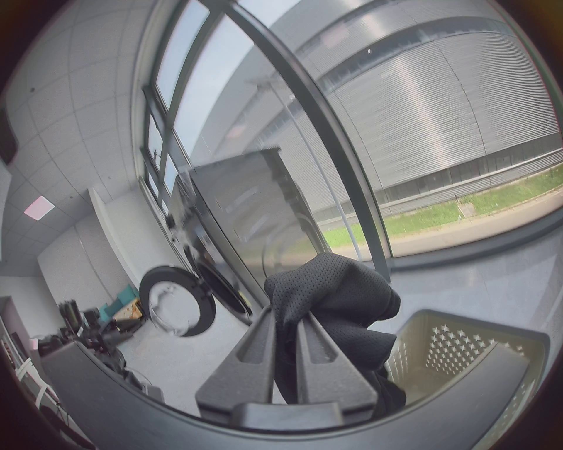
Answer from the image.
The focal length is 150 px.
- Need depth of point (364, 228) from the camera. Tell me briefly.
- The z-distance from the camera to point (364, 228) is 630 millimeters.
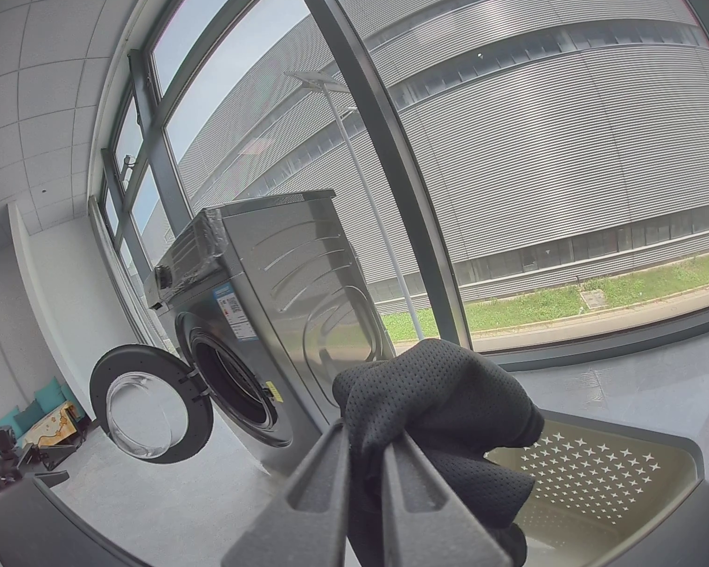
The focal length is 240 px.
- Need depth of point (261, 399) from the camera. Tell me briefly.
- The z-distance from the camera to point (261, 399) is 503 millimeters.
